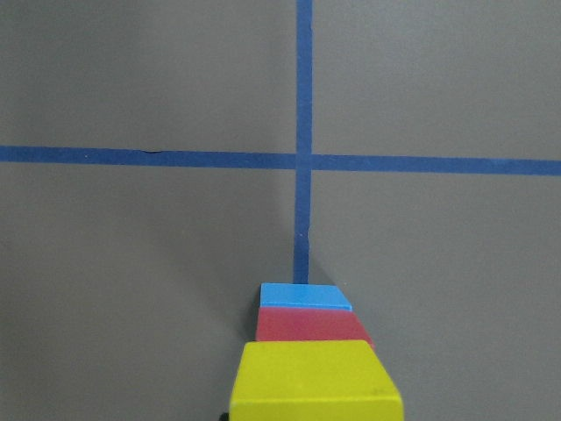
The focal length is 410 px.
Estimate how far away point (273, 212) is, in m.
0.262
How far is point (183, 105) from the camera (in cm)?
25.7
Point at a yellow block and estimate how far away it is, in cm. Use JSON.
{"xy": [314, 381], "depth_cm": 13.1}
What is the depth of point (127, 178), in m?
0.258
